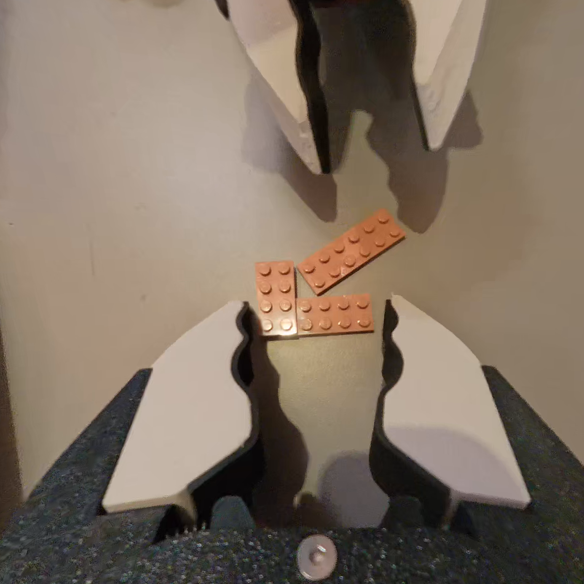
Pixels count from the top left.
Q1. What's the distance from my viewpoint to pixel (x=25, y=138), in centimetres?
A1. 18.6 cm.

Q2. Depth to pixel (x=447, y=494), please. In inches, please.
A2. 2.2 in.

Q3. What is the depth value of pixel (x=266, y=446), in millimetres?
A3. 130 mm.

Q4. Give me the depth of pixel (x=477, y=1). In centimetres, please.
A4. 9.5 cm.

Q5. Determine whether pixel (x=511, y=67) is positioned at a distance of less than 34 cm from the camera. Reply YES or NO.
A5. YES.

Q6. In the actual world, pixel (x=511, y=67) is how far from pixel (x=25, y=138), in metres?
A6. 0.243 m.

